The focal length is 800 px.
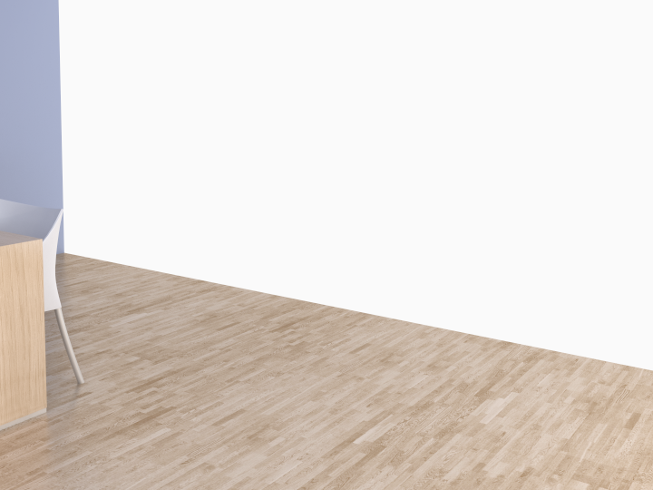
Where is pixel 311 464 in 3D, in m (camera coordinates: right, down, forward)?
(-0.05, 0.79, 2.93)

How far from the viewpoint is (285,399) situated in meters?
3.50

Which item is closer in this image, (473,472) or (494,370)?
(473,472)

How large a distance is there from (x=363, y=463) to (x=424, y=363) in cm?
114

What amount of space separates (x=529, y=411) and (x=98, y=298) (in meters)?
2.75

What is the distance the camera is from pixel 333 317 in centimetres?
474

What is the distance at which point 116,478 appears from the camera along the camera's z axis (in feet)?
9.12

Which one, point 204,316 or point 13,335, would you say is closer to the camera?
point 13,335

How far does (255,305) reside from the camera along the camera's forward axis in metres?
4.94

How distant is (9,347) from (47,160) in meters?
3.17

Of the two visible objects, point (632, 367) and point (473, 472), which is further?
point (632, 367)

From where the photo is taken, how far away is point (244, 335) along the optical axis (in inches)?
172

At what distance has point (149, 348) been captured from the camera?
161 inches

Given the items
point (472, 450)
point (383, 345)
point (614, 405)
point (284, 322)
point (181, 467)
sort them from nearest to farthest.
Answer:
point (181, 467) → point (472, 450) → point (614, 405) → point (383, 345) → point (284, 322)

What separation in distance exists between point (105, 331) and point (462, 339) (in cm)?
193

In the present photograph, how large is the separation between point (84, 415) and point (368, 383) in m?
1.25

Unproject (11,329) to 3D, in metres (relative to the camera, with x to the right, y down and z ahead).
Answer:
(-1.21, 0.32, 3.09)

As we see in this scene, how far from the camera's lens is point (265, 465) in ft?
9.52

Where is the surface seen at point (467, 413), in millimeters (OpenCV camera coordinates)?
(594, 708, 3423)

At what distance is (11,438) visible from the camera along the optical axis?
3050 millimetres

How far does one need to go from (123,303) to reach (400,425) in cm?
225

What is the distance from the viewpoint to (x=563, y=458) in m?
3.04

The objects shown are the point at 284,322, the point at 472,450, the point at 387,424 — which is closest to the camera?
the point at 472,450
